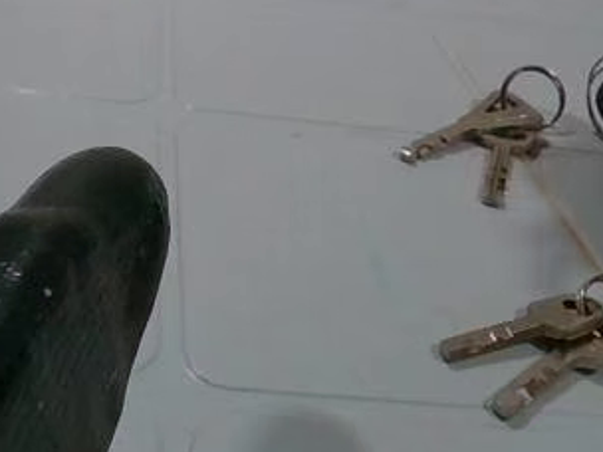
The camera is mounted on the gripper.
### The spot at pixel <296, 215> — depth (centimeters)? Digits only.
21.2

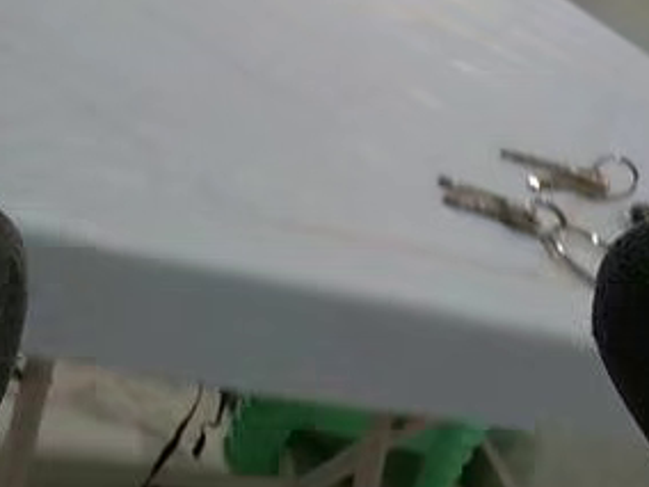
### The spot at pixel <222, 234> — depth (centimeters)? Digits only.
26.8

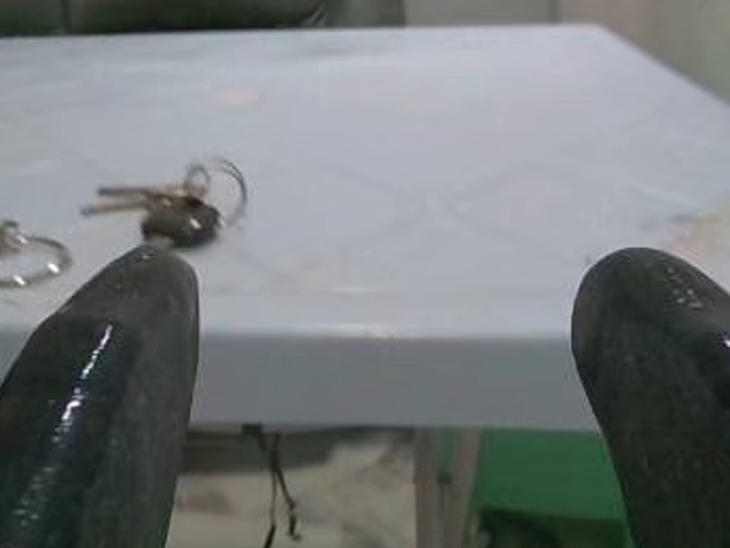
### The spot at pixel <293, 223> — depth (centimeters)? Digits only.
42.1

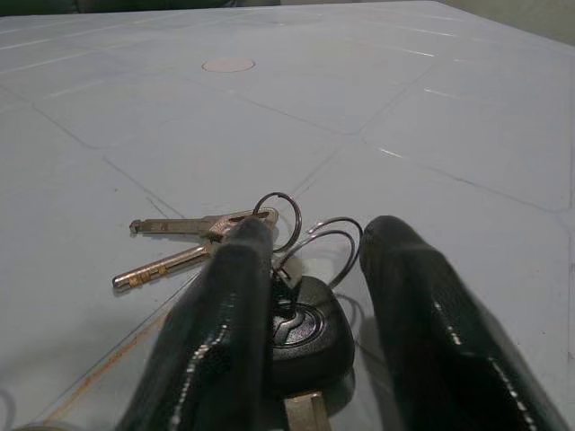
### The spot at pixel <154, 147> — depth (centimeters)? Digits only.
19.9

